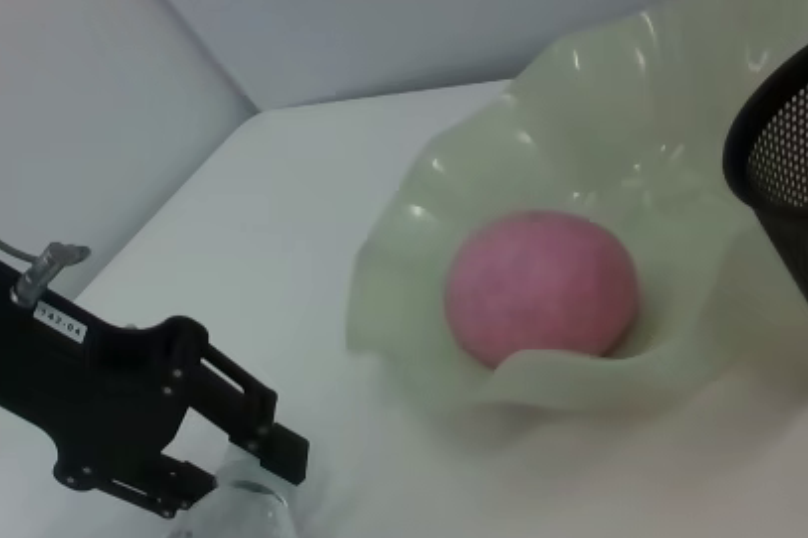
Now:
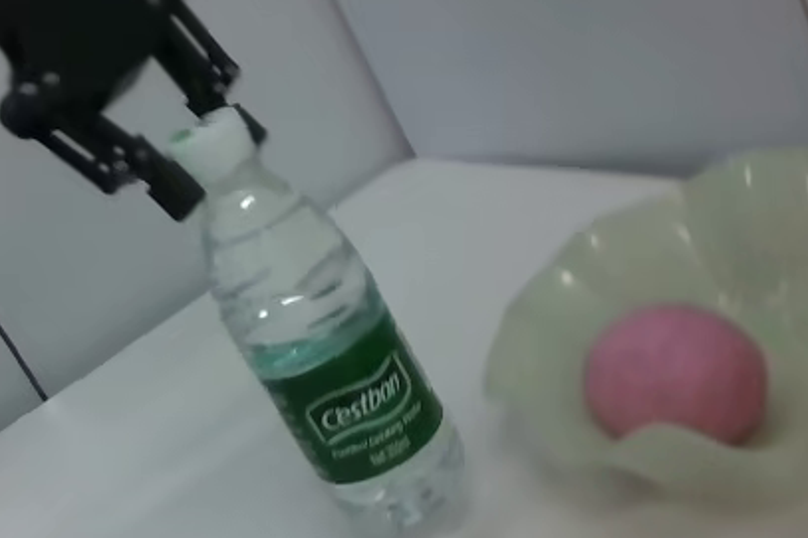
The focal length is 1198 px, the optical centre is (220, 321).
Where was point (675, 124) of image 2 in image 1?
[498, 22]
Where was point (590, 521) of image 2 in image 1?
[487, 461]
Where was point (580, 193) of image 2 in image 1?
[422, 114]
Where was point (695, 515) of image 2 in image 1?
[591, 431]
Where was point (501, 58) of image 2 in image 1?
out of view
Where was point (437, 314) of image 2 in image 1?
[303, 272]
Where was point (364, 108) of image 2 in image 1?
[194, 73]
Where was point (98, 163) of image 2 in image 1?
moved
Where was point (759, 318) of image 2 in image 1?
[617, 206]
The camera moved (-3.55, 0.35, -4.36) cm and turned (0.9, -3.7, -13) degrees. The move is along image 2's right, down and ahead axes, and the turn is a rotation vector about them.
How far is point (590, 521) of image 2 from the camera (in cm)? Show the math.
Match in image 1: (487, 461)
Lens distortion: small
Without the rotation = (487, 461) rotated by (-0.9, 3.7, 13) degrees = (528, 549)
Disparity in x = 528 − 590 = -62 px
Pixels from centre = 528 − 220 = 308 px
Depth = (focal length × move right − pixels from centre × move ahead) ÷ disparity = (1198 × (-3.55) − 308 × (-4.36)) ÷ (-62) = (-4252.9 − (-1342.88)) ÷ (-62) = -2910.02 ÷ (-62) = 46.9 cm
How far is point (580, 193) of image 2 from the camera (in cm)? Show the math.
Match in image 1: (422, 114)
Lens distortion: small
Without the rotation = (422, 114) rotated by (-0.9, 3.7, 13) degrees = (541, 190)
Disparity in x = 541 − 580 = -39 px
Pixels from centre = 541 − 220 = 321 px
Depth = (focal length × move right − pixels from centre × move ahead) ÷ disparity = (1198 × (-3.55) − 321 × (-4.36)) ÷ (-39) = (-4252.9 − (-1399.56)) ÷ (-39) = -2853.34 ÷ (-39) = 73.2 cm
